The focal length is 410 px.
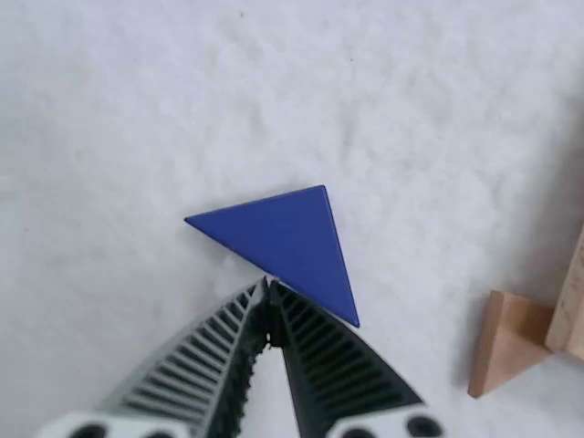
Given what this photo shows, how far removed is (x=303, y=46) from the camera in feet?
0.494

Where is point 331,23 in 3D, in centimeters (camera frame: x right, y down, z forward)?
(1.5, -7.2, 15.2)

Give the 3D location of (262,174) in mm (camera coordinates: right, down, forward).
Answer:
(-10, -16, 143)

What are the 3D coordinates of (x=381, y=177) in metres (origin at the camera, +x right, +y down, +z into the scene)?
(0.031, -0.015, 0.142)

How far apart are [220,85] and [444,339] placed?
11.6 cm

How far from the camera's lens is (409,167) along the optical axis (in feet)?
0.468

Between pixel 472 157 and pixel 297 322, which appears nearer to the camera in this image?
pixel 297 322

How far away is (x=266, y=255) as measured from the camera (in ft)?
0.423

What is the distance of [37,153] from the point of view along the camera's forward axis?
146mm

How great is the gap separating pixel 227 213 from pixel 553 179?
11.1 centimetres

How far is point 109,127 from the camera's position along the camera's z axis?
0.481 feet

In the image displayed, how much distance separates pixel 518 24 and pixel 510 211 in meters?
0.070

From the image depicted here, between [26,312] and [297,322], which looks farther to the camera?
[26,312]

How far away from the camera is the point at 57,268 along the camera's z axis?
0.139 meters

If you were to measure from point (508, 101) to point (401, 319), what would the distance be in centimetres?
8.5

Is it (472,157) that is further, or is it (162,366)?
(472,157)

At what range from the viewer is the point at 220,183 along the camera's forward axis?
0.143 meters

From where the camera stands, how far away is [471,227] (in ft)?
0.456

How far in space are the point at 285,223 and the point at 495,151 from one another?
0.077 meters

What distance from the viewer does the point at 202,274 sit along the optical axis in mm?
138

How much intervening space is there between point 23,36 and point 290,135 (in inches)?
4.22
